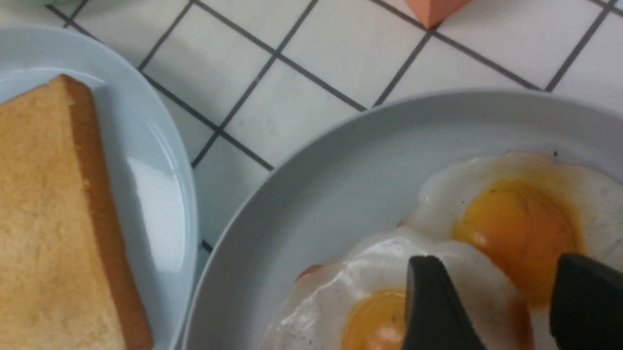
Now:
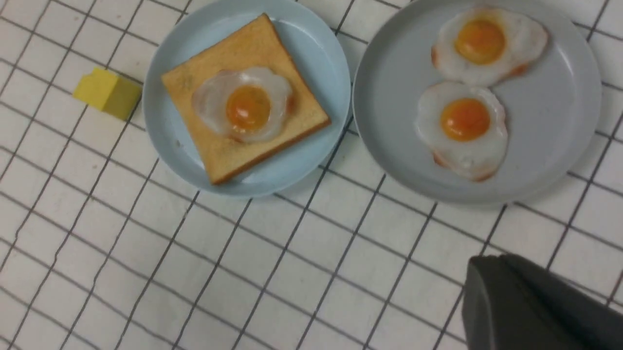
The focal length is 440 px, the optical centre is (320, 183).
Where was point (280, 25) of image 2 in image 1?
[107, 97]
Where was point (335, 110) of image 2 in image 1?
[171, 315]
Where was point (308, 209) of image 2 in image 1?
out of view
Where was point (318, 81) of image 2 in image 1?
[153, 236]
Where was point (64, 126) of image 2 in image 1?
out of view
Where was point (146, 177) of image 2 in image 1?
out of view
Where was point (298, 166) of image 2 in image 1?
out of view
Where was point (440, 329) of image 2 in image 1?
out of view
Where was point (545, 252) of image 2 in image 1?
out of view
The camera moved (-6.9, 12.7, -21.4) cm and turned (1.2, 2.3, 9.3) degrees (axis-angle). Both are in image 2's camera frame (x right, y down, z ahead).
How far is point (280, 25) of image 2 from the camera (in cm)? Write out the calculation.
In image 1: (107, 97)
Lens distortion: small
Corrected for the turn = (107, 97) rotated by (-1.2, -2.3, -9.3) degrees = (75, 142)
Disparity in x = 75 - 280 = -205 px
Pixels from centre = 75 - 320 = -245 px
Depth = (focal length * move right - pixels from centre * move ahead) / disparity = (440 * (-6.9) - (-245) * (-21.4)) / (-205) = (-3036 - 5243) / (-205) = -8279 / (-205) = 40.4 cm
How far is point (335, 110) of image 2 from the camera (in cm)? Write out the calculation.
In image 1: (171, 315)
Lens distortion: small
Corrected for the turn = (171, 315) rotated by (-1.2, -2.3, -9.3) degrees = (175, 351)
Disparity in y = 351 - 110 = 241 px
Pixels from centre = 351 - 183 = 168 px
Depth = (focal length * move down - pixels from centre * move ahead) / disparity = (440 * 12.7 - 168 * (-21.4)) / 241 = (5588 - (-3595.2)) / 241 = 9183.2 / 241 = 38.1 cm
